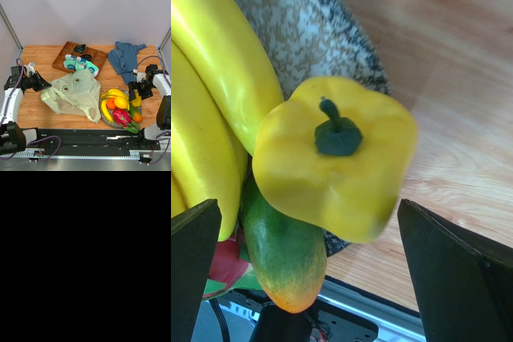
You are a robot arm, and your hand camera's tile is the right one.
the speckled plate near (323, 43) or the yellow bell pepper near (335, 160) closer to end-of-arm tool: yellow bell pepper
